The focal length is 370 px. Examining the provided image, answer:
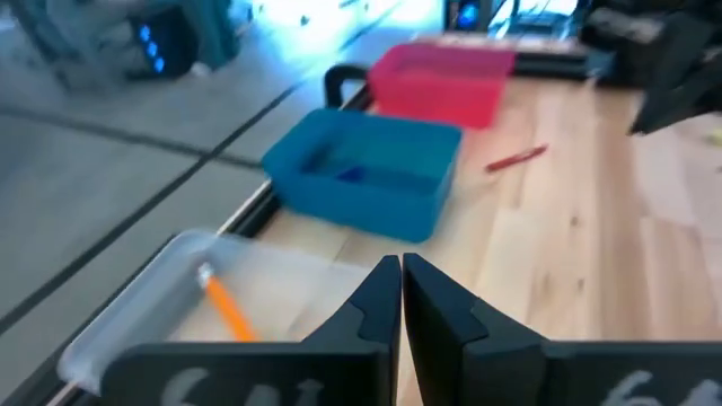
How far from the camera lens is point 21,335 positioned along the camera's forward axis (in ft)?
4.098

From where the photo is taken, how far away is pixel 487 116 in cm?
48.5

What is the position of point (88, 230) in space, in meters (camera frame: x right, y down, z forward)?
(-1.244, 0.108, 1.630)

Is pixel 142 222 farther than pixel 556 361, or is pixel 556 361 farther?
pixel 142 222

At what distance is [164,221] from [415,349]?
1788 millimetres

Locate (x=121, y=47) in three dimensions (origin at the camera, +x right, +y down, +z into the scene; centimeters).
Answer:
(-204.2, -133.2, 303.3)

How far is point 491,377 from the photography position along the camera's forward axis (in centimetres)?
4.8

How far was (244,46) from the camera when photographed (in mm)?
3264

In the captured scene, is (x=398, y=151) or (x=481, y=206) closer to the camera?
(x=481, y=206)

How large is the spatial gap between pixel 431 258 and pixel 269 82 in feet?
8.497

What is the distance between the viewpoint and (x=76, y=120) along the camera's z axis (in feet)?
8.197

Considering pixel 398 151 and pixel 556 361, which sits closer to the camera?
pixel 556 361

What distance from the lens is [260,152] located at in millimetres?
1972

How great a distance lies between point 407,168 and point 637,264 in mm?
243

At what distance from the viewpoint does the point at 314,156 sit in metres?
0.457

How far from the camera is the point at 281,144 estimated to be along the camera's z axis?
15.47 inches

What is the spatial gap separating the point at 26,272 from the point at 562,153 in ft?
6.391

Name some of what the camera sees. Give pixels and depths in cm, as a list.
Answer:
- loose crayon [517,158]: 43.5 cm
